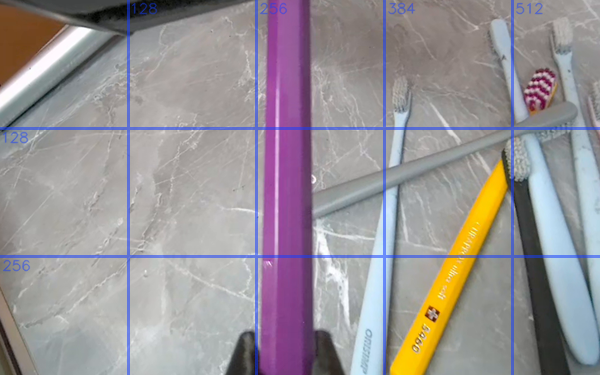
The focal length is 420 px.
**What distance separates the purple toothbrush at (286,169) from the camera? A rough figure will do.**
9 cm

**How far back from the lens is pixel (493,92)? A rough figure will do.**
27 cm

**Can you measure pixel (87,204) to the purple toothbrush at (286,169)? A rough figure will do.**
30 cm

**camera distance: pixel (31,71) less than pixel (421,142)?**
No

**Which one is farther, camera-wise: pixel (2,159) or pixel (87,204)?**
Pixel (2,159)

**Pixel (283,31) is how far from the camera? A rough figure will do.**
9 cm

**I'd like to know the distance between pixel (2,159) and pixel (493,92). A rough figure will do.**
44 cm

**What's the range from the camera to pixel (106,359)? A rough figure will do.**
28 cm

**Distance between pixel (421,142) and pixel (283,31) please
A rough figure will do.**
20 cm

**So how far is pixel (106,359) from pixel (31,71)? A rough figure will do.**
29 cm

